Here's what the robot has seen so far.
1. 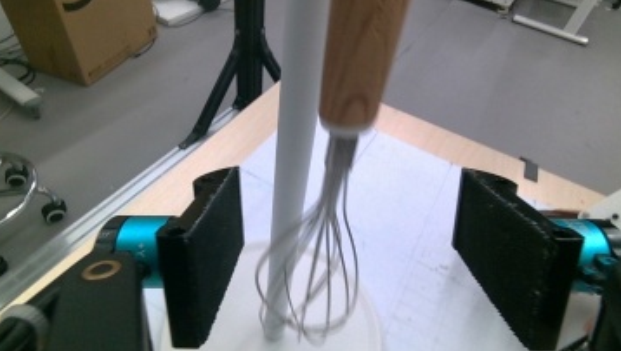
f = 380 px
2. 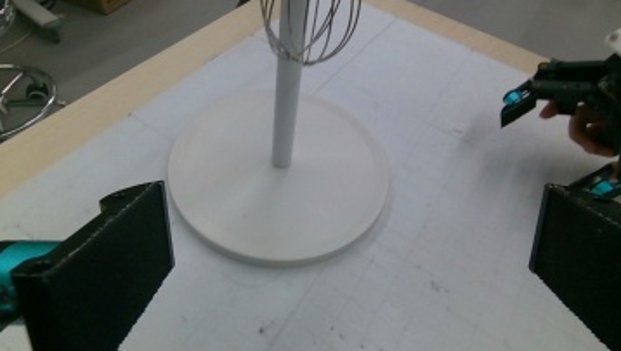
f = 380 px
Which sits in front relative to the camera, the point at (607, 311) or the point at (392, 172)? The point at (607, 311).
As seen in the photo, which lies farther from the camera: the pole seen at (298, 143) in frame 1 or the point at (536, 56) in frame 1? The point at (536, 56) in frame 1.
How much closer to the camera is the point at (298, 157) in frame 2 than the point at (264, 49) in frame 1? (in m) 1.0 meters.
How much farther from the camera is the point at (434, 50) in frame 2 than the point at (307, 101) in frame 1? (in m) 0.4 meters.
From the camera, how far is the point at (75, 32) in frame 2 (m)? 1.5 meters.
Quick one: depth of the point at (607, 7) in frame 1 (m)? 3.1 meters.
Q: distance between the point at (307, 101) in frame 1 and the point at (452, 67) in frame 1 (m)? 2.1 meters.
